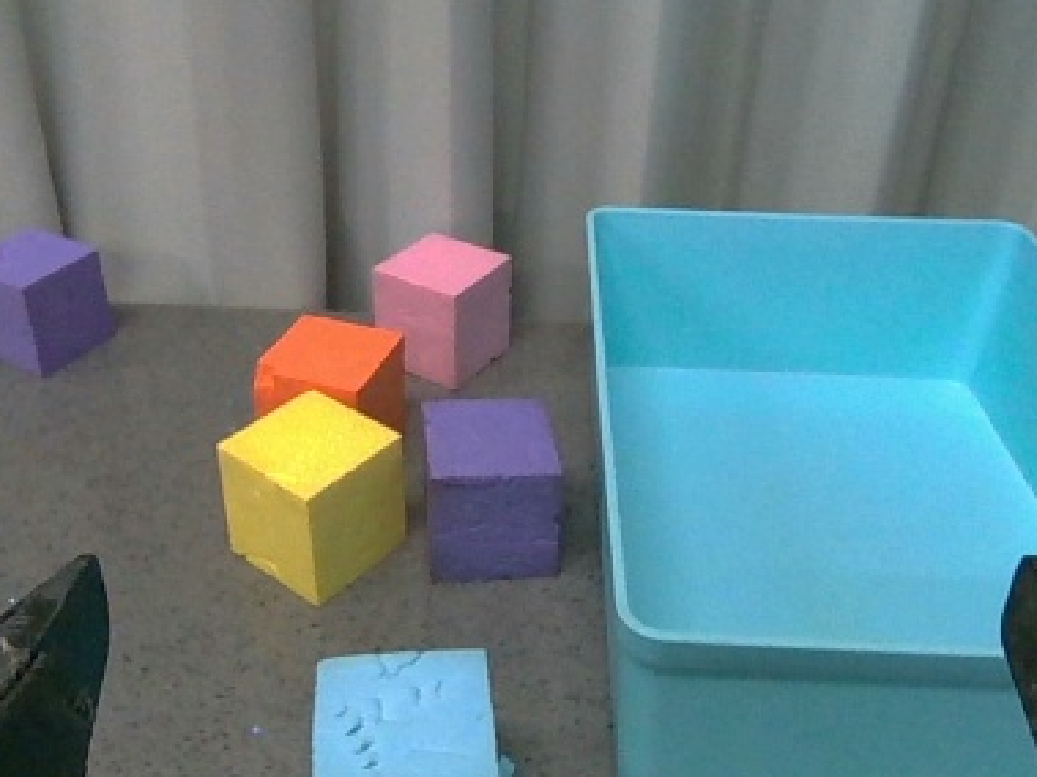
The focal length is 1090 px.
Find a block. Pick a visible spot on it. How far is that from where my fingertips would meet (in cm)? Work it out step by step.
Where the fingertips would meet: pixel (530, 586), depth ≈ 10.0 cm
Block: pixel (313, 477), depth ≈ 46.7 cm
Forward = object depth - fingertip depth = 46.7 - 10.0 = 36.7 cm
Right of the fingertips ≈ -6.4 cm
Down from the fingertips ≈ 3.6 cm
Straight-line distance = √(forward² + right² + down²) = √(36.7² + (-6.4)² + 3.6²) = 37.4 cm
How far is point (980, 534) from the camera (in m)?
0.523
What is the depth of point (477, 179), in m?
0.681
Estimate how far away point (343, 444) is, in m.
0.486
